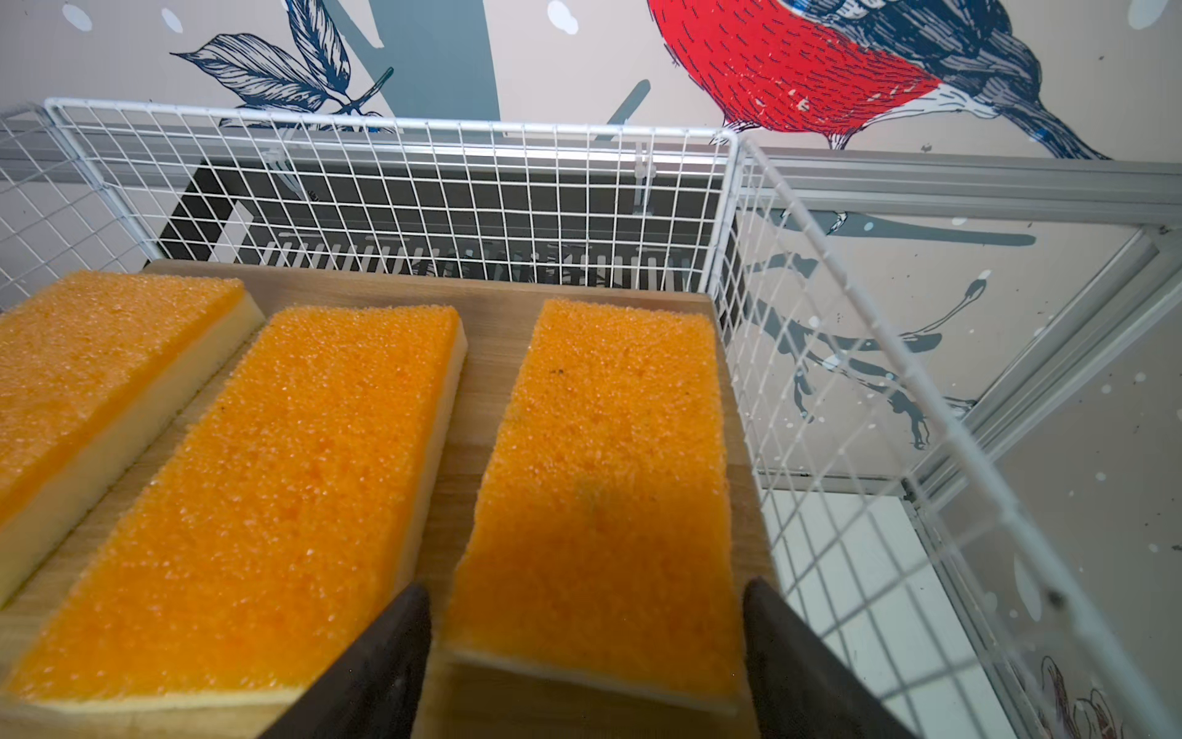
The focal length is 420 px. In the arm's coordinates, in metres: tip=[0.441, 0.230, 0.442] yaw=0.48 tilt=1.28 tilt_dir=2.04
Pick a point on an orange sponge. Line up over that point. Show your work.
Orange sponge: pixel (593, 593)
Spot straight below the gripper: (584, 600)
Error right in the picture ≈ 0.002 m
Error up in the picture ≈ 0.001 m
Picture right, in the arm's axes = (cos(yaw), sin(yaw)) = (cos(0.48), sin(0.48)) = (0.887, 0.462)
Picture up, in the arm's axes = (-sin(yaw), cos(yaw)) = (-0.462, 0.887)
Move = error right * picture right + error up * picture up = 0.002 * (0.887, 0.462) + 0.001 * (-0.462, 0.887) = (0.001, 0.002) m
New position = tip + move = (0.441, 0.230) + (0.001, 0.002) = (0.442, 0.232) m
Distance to move = sqrt(0.001^2 + 0.002^2) = 0.002 m
Lined up already (within 0.02 m)? 0.002 < 0.02, so yes
